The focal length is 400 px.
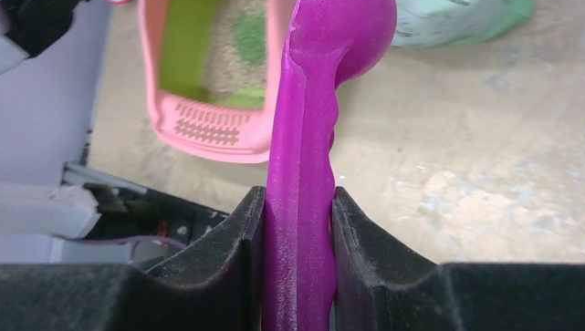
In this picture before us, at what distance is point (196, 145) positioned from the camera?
1.874 ft

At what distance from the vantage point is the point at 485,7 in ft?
1.207

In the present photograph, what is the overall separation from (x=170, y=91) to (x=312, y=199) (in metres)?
0.575

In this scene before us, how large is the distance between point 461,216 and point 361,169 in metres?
0.140

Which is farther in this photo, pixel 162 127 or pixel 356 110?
pixel 162 127

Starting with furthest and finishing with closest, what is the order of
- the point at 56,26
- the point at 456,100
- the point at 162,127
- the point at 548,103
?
the point at 162,127 > the point at 456,100 > the point at 548,103 > the point at 56,26

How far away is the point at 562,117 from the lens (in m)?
0.425

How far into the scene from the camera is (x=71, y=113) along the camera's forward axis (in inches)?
34.25

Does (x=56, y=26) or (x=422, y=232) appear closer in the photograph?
(x=56, y=26)

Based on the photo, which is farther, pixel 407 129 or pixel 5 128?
pixel 5 128

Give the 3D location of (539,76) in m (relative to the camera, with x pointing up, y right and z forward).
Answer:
(0.102, 0.282, 0.437)

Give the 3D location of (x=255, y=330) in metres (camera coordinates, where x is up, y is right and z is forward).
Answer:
(-0.042, -0.009, 0.102)

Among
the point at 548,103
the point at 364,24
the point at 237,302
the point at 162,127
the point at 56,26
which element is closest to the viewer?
the point at 237,302

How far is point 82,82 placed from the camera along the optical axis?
87.1 centimetres

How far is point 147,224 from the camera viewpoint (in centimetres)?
68.5

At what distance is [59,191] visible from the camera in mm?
559

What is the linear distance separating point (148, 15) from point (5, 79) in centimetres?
36.4

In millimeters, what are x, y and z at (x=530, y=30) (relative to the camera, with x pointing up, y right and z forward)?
(156, 276, 443)

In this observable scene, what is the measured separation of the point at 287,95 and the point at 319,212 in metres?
0.042

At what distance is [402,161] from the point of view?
51.4 cm

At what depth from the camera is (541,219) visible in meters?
0.434

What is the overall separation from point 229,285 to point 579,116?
48.3cm

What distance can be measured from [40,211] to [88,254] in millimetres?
350
